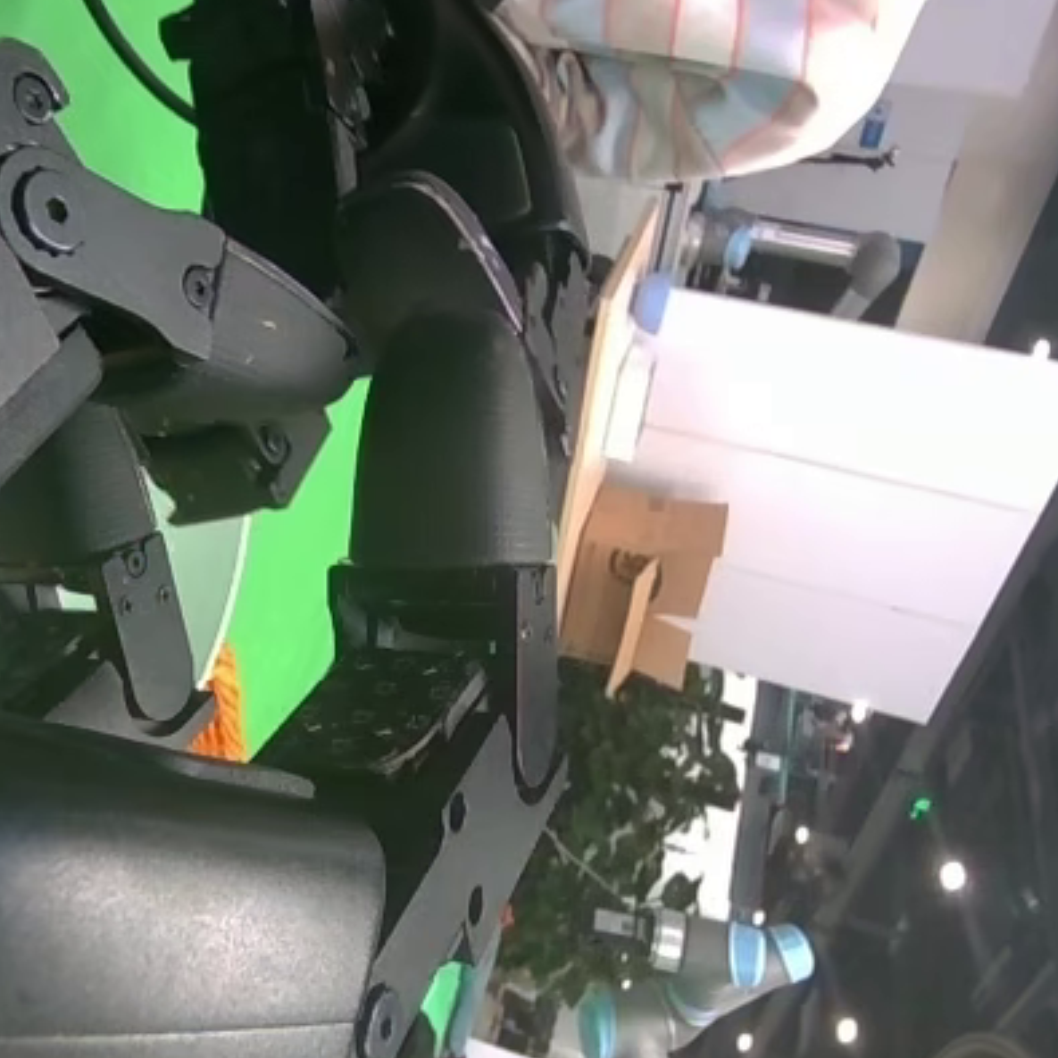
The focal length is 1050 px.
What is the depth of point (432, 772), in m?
0.137
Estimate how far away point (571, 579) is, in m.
2.449
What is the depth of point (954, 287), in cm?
490.6
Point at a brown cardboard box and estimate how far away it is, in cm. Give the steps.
Location: (649, 547)
Opposite edges: (618, 688), (660, 500)
Apparent size = √((660 - 618)² + (688 - 500)²) = 193 px
Actual size ≈ 45.9 cm
Depth = focal length × actual size / apparent size = 1050 × 45.9 / 193 = 249.7 cm
